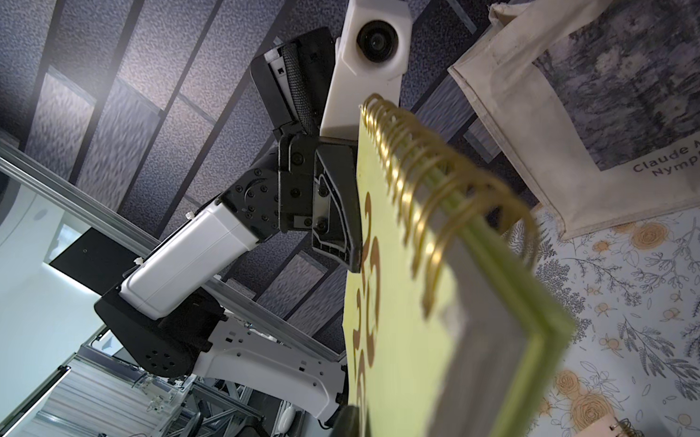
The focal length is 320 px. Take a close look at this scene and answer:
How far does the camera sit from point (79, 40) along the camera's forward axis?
1.981 ft

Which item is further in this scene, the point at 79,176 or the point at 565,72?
the point at 79,176

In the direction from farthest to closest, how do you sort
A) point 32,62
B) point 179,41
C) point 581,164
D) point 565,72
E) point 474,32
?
point 32,62
point 179,41
point 474,32
point 581,164
point 565,72

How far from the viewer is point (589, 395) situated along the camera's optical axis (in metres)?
0.305

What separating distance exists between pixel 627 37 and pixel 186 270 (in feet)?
1.684

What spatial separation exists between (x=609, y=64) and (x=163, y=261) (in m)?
0.516

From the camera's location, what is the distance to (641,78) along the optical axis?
0.991 ft

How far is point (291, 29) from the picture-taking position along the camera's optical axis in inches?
21.59

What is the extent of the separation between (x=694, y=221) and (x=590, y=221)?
0.118m

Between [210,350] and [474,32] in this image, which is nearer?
[210,350]

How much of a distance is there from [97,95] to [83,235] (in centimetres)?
34.3

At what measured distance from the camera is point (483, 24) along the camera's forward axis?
51.3 centimetres

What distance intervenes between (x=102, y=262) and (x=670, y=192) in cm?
107.7

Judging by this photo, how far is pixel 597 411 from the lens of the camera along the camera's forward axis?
11.35 inches

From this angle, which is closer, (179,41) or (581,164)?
(581,164)

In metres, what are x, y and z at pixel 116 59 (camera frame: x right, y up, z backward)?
(-0.391, 0.249, -0.609)

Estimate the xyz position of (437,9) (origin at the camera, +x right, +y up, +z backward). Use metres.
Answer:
(0.143, 0.310, -0.513)

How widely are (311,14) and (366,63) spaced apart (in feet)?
1.421

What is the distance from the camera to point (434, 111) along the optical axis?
22.77 inches

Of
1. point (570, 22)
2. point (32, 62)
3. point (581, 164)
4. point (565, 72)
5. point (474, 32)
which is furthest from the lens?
point (32, 62)

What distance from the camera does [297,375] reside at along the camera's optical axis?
43.0 cm

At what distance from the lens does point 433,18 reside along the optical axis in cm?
52.0

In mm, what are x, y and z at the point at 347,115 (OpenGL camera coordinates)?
(0, 55, -187)
